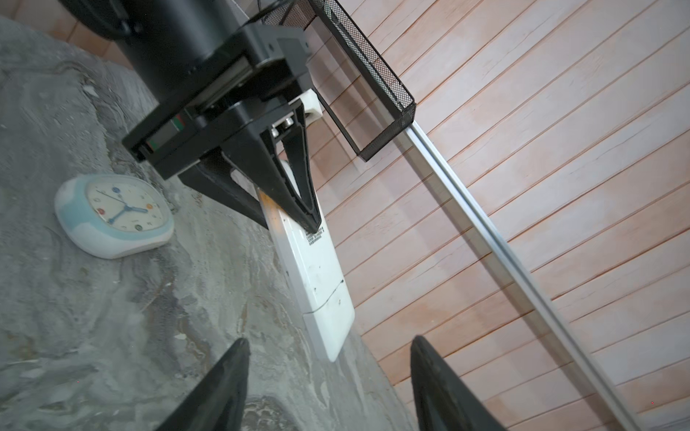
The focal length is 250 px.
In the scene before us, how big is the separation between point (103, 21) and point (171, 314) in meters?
0.280

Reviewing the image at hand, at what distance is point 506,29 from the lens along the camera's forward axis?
538mm

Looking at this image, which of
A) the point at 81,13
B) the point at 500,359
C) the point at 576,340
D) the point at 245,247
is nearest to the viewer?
the point at 81,13

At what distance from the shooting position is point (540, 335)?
56.9 cm

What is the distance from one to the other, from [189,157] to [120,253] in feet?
0.717

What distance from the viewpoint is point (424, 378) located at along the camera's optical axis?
8.4cm

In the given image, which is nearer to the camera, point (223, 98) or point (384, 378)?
point (223, 98)

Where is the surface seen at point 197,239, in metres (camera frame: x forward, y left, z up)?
(0.368, 0.230, -0.035)

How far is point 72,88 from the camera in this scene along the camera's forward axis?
1.085ft

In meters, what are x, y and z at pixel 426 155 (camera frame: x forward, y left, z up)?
(0.543, -0.173, 0.123)

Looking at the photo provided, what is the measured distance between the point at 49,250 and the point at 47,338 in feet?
0.261

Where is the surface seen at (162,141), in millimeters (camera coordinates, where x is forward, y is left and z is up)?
(116, 92, 35)

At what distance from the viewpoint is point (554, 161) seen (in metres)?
0.538

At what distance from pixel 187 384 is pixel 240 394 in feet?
0.796

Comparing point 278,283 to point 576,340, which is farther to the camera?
point 576,340

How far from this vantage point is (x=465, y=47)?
557 mm

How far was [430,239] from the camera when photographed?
23.64 inches

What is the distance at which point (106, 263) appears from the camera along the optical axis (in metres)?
0.249

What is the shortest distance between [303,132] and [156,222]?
249 millimetres

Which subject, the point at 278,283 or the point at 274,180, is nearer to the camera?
the point at 274,180

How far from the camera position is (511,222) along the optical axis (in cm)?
56.3

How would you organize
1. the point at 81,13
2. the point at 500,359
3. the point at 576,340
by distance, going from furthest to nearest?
1. the point at 500,359
2. the point at 576,340
3. the point at 81,13

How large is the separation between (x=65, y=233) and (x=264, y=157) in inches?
10.91
